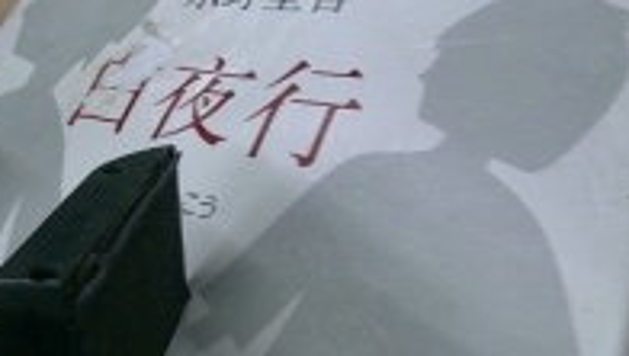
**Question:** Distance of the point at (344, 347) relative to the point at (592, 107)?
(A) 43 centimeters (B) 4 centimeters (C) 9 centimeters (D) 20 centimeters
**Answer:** B

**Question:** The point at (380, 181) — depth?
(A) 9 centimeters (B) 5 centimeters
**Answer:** A

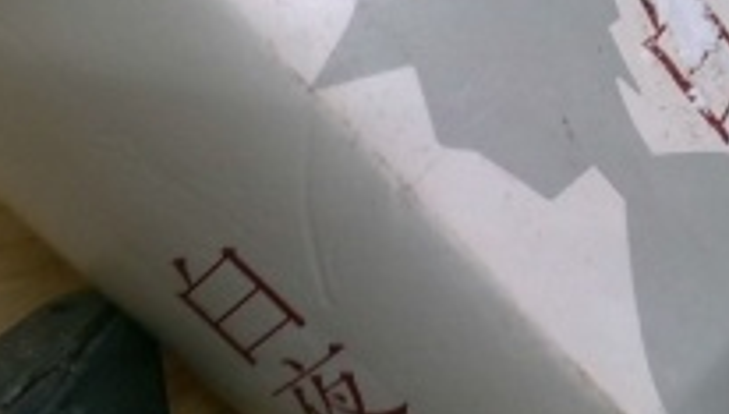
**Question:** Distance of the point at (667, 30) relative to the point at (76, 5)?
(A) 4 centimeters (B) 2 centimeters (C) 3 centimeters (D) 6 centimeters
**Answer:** D

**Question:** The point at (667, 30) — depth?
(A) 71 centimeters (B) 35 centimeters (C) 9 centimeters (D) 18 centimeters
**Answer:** C

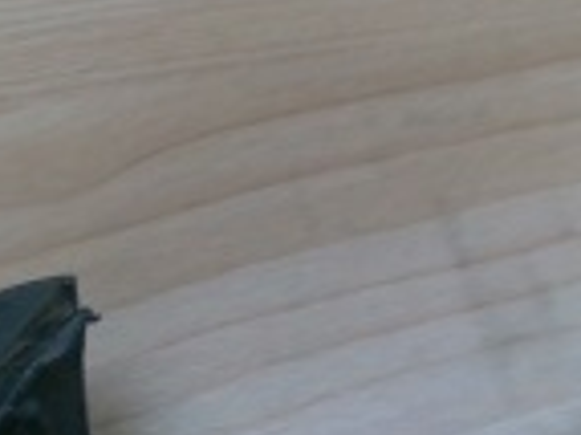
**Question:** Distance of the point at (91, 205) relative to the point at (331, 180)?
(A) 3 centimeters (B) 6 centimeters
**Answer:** A

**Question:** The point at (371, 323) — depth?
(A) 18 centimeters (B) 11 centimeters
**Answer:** B

